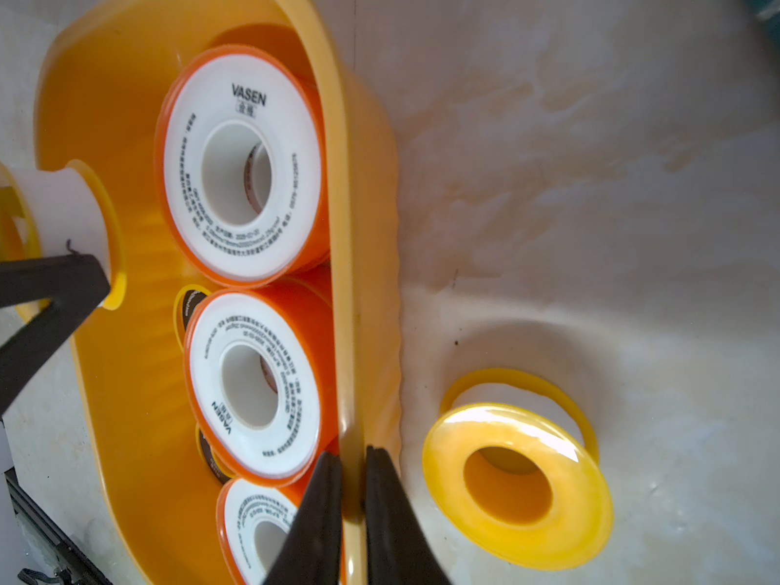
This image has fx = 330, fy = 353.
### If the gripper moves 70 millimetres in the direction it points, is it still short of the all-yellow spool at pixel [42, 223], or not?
no

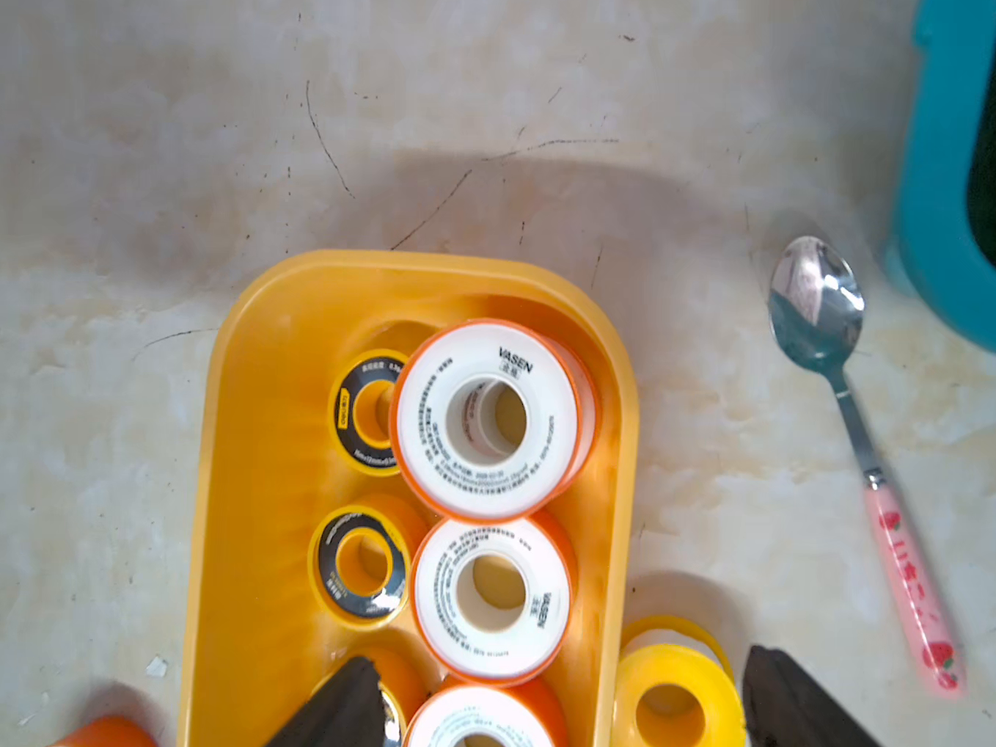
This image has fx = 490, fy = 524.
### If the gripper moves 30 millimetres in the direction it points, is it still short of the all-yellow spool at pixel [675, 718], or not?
yes

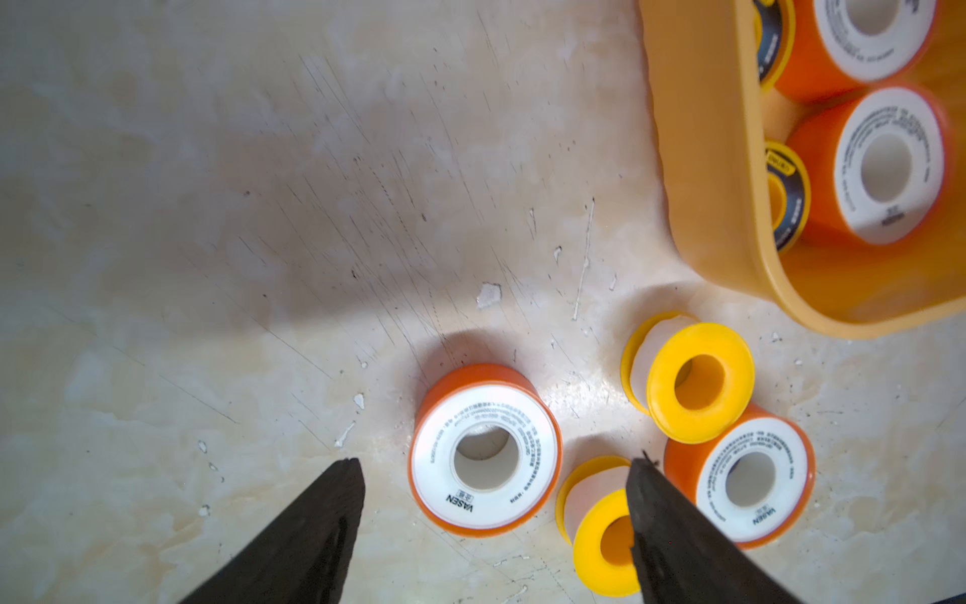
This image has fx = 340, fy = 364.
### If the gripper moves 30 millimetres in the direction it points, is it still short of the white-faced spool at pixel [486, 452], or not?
yes

